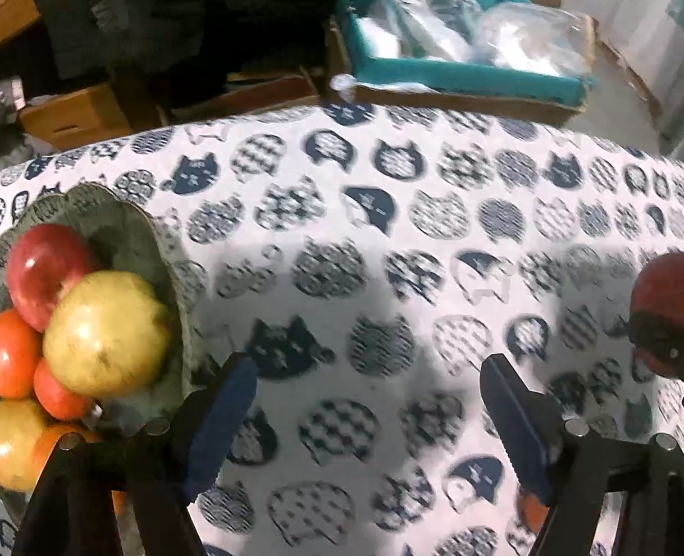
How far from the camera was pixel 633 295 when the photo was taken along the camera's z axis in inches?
5.58

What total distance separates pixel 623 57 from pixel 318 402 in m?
1.962

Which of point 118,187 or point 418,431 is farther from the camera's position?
point 118,187

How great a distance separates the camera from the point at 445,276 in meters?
0.208

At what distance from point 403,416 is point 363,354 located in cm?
4.1

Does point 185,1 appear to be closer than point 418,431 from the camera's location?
No

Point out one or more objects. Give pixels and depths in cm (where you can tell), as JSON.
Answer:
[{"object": "red apple", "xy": [46, 267]}, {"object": "yellow apple", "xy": [108, 335], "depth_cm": 13.8}]

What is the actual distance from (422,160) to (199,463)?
0.228 m

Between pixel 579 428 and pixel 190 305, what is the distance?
7.97 inches

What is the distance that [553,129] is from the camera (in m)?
0.246

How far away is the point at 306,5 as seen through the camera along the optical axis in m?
0.381

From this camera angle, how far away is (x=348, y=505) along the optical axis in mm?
146

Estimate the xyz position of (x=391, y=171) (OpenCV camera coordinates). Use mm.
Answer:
(34, -74, 228)

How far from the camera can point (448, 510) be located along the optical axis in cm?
15.7

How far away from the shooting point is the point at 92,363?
131 millimetres

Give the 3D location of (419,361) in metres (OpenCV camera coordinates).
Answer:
(0.043, 0.047, 0.186)

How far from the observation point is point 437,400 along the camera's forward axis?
0.592 feet

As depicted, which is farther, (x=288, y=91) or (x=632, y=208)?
(x=288, y=91)
